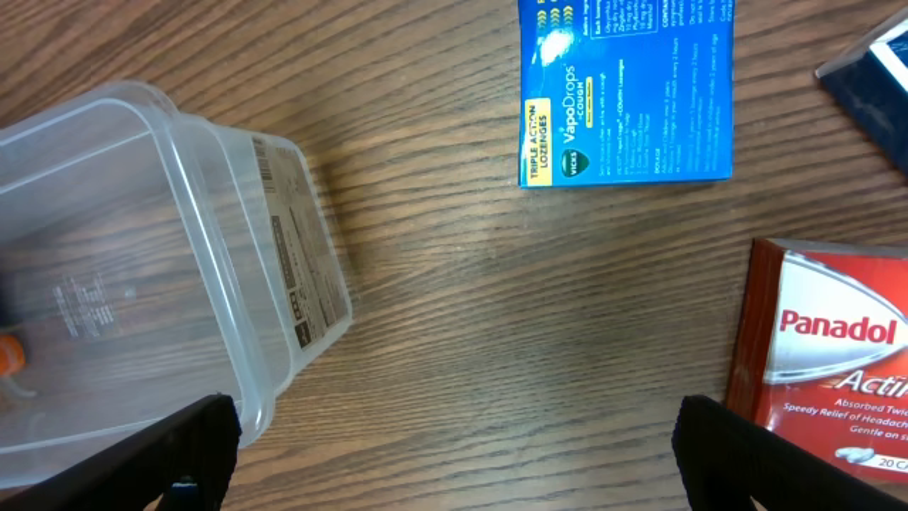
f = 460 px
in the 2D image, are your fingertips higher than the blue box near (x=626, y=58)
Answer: no
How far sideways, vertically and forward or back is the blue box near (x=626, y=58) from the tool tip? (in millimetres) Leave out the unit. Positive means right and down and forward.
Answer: [66, -66, 116]
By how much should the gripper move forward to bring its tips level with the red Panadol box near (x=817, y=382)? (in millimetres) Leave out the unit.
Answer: 69
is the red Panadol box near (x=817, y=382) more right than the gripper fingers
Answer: yes
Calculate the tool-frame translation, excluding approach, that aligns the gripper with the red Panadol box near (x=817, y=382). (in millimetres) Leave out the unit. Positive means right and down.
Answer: [142, 47]
